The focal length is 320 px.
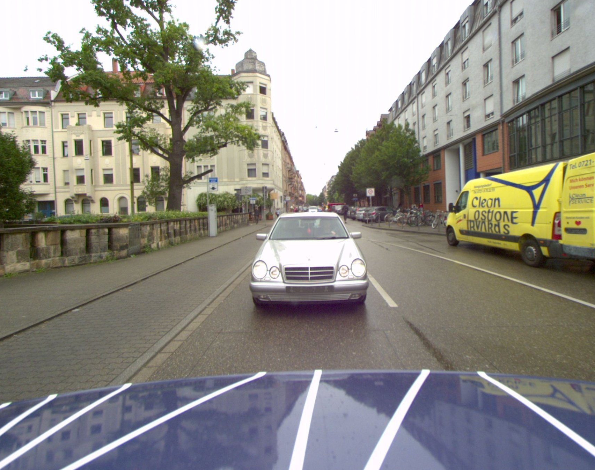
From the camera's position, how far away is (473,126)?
85.5 ft

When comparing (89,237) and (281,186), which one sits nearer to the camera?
(89,237)

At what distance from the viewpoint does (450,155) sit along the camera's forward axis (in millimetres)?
32227

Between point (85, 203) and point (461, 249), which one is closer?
point (461, 249)

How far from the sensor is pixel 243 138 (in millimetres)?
25665

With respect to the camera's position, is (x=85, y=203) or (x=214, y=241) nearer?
(x=214, y=241)

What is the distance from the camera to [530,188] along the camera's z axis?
7293 millimetres

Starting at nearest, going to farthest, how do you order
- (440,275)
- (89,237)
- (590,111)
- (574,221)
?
(574,221) → (440,275) → (89,237) → (590,111)

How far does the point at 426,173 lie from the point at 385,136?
10.2 m

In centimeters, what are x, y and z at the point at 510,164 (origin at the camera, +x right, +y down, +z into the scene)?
(1493, -488, 2083)

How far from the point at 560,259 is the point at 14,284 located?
1195cm

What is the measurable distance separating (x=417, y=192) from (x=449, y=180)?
989 cm

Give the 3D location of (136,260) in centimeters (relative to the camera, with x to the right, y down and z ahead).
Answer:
(-511, 77, 1072)

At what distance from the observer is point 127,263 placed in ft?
33.6

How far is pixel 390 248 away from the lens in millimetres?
12028

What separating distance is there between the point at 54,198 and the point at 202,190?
1874 centimetres

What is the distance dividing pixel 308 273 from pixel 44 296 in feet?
17.9

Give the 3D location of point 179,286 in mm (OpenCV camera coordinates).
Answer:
(-2531, 1100, 7274)

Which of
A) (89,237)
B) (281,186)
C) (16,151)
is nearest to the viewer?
(89,237)

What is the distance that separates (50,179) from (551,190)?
51.4 meters

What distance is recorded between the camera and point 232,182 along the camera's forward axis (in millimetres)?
40887

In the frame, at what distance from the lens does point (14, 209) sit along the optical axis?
14074 millimetres

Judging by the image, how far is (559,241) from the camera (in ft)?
21.4
